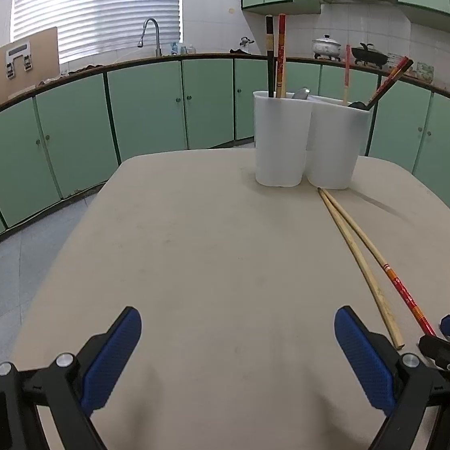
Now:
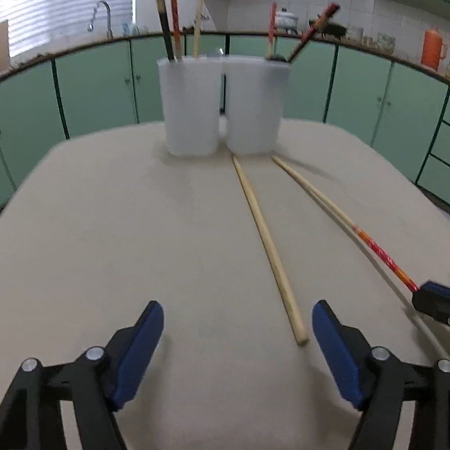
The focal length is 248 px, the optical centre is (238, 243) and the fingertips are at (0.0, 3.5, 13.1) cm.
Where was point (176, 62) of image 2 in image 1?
[275, 100]
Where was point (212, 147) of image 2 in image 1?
[298, 180]
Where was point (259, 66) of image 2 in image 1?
[345, 110]
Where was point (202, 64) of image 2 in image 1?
[296, 103]
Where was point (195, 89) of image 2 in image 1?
[289, 125]
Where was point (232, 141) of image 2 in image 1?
[312, 175]
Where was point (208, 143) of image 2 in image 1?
[296, 176]
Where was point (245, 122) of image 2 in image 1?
[327, 159]
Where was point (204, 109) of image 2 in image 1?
[294, 144]
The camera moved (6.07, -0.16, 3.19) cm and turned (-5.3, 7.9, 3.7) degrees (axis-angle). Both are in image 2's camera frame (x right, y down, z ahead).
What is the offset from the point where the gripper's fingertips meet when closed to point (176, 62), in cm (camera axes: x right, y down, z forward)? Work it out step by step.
Same point in image 1: (275, 100)
Lens distortion: too large to triangulate
Depth by eye ≈ 19.7 cm
Right of the camera ≈ -6.3 cm
Down from the camera ≈ -18.4 cm
From the fingertips = (right, down, depth) - fingertips = (-6.3, -18.4, 19.7) - (0.0, 3.5, 13.1) = (-6.3, -21.9, 6.6) cm
Would closing now pinch that exact spot? no
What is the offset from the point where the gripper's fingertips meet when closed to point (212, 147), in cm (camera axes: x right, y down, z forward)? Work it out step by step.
Same point in image 1: (298, 180)
Lens distortion: too large to triangulate
Depth by eye ≈ 29.2 cm
Right of the camera ≈ -3.2 cm
Down from the camera ≈ -11.9 cm
From the fingertips = (right, down, depth) - fingertips = (-3.2, -11.9, 29.2) - (0.0, 3.5, 13.1) = (-3.2, -15.4, 16.1) cm
Would closing now pinch that exact spot? no
